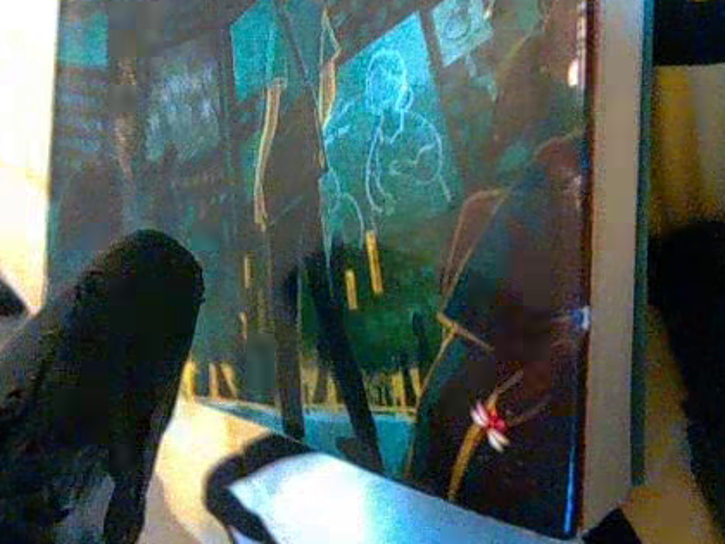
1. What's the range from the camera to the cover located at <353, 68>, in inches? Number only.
3.9
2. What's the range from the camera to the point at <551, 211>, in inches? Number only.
2.8
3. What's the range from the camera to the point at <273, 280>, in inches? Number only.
4.6
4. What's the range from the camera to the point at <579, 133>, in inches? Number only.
2.7
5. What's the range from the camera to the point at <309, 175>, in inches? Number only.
4.3
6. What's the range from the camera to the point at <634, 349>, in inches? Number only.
3.0
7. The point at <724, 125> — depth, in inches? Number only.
3.4
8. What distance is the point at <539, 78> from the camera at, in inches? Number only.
2.8
